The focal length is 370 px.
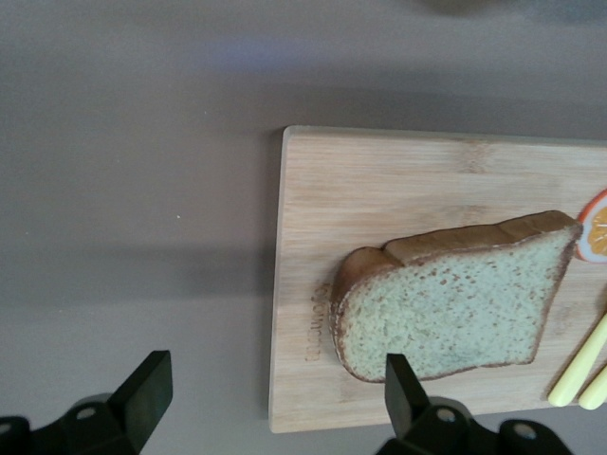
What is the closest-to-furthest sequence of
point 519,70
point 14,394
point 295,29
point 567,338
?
point 295,29, point 519,70, point 14,394, point 567,338

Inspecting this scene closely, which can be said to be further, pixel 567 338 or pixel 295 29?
pixel 567 338

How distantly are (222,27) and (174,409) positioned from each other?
258 mm

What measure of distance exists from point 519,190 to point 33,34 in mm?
244

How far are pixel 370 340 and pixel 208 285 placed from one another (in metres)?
0.105

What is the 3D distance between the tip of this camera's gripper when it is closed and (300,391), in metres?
0.117

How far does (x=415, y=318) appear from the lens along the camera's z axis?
223 millimetres

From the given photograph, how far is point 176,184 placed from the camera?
18.8cm

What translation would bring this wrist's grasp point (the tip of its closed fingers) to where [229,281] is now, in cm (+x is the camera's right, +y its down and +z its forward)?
(-3.6, -2.8, 5.8)

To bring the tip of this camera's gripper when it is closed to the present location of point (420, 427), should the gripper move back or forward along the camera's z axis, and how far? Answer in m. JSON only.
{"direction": "back", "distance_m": 0.064}

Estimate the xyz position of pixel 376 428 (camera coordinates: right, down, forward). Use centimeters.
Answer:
(6.1, 17.5, 31.8)

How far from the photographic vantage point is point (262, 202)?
199mm

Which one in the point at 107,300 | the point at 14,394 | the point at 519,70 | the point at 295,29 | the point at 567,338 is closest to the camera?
the point at 295,29

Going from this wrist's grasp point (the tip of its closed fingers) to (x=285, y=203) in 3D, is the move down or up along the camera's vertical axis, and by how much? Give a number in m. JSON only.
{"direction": "up", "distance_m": 0.073}

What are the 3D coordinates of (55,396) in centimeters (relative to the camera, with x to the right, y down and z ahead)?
(-17.2, 11.6, 25.0)

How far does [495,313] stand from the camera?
0.229 metres

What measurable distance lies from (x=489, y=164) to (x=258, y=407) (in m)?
0.237

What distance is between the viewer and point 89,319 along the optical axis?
0.222 metres

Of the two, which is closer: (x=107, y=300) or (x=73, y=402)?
(x=107, y=300)

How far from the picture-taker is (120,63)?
0.518ft

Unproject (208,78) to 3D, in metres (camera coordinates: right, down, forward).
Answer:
(-0.044, -0.068, 0.165)

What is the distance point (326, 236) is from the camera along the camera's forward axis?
0.202 metres

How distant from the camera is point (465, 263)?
205mm

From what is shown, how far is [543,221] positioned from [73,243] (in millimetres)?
262

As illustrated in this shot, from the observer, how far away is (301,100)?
0.575 ft

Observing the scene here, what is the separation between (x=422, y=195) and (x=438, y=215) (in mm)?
18
